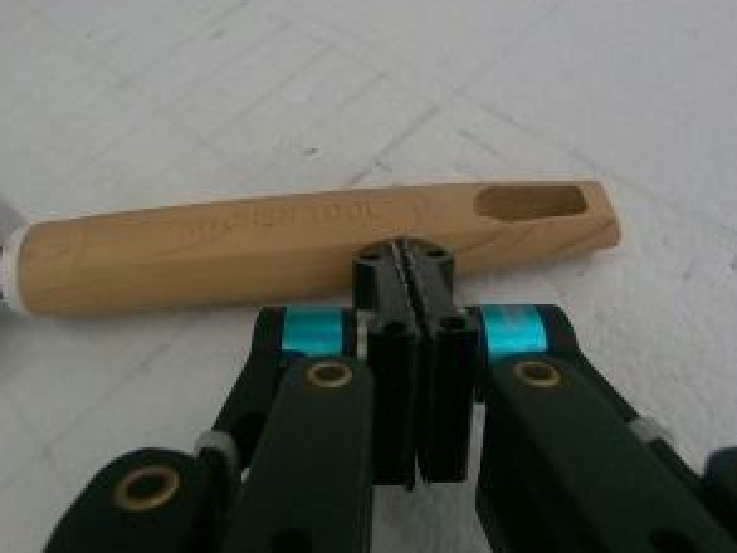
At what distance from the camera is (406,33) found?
0.516 ft

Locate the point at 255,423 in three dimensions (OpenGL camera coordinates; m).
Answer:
(-0.015, -0.019, -0.070)

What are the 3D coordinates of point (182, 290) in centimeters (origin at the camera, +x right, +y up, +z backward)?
(-3.7, -0.3, -10.6)

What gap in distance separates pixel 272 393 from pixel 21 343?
74 mm

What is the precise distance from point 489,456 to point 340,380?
2.2 centimetres

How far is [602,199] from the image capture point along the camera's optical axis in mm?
113

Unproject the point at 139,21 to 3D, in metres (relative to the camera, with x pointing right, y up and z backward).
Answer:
(-0.073, 0.082, -0.169)

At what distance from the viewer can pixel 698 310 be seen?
0.110 metres

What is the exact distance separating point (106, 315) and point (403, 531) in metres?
0.075

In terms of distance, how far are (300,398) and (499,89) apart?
0.110m

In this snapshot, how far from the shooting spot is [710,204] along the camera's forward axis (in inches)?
4.79

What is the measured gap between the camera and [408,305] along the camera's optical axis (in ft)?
0.260

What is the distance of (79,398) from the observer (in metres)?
0.107

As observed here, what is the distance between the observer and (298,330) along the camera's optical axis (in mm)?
81

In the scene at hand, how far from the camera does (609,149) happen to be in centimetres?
13.1

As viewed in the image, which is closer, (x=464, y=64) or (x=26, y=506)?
(x=26, y=506)

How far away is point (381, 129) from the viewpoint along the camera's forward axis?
13.9 centimetres

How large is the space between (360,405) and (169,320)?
0.067 metres

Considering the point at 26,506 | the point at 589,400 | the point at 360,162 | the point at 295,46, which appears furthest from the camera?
the point at 295,46

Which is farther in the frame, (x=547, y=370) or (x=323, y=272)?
(x=323, y=272)

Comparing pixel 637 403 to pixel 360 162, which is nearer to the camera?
pixel 637 403

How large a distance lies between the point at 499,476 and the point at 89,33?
176 millimetres

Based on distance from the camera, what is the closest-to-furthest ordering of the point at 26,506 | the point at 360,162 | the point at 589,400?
the point at 589,400
the point at 26,506
the point at 360,162
